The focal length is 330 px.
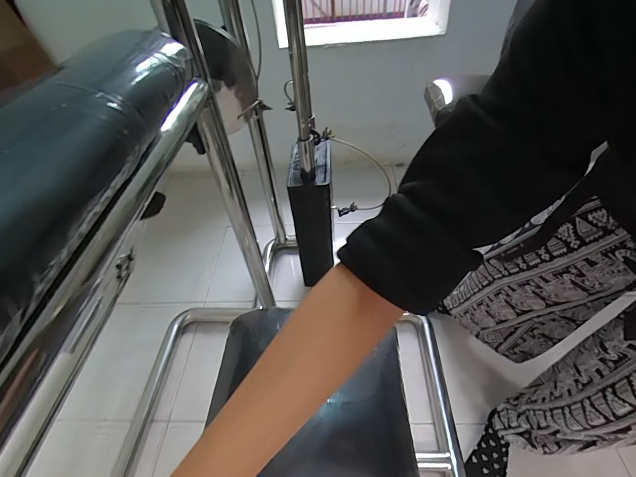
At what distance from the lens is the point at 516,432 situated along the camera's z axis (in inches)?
29.54

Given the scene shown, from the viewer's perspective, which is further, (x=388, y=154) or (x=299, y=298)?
(x=388, y=154)

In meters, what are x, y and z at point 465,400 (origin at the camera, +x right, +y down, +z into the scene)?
(0.420, 0.461, 0.929)

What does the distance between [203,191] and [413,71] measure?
0.980m

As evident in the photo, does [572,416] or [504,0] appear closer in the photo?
[572,416]

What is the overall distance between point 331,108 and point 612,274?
3.519ft

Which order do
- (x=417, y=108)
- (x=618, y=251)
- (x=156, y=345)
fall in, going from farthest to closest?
(x=417, y=108), (x=156, y=345), (x=618, y=251)

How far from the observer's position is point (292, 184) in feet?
2.612

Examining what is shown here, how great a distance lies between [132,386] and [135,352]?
103 millimetres

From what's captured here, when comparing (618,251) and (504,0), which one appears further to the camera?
(504,0)

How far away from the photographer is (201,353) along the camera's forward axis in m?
1.038

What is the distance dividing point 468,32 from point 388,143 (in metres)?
0.504

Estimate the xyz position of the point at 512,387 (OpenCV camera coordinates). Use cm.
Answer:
(59.5, 45.8, 100.2)

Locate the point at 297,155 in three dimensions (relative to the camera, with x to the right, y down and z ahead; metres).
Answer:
(-0.055, -0.220, 0.865)

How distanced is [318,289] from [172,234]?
126.0 cm

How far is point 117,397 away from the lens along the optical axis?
39.54 inches

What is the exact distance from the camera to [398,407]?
470 millimetres

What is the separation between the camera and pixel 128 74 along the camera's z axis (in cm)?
33.2

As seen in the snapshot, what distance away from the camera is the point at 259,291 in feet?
3.356

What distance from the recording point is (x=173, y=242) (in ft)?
4.430

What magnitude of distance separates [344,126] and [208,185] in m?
0.623

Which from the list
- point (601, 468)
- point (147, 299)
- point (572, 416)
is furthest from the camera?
point (147, 299)

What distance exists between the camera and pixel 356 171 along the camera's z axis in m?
1.420
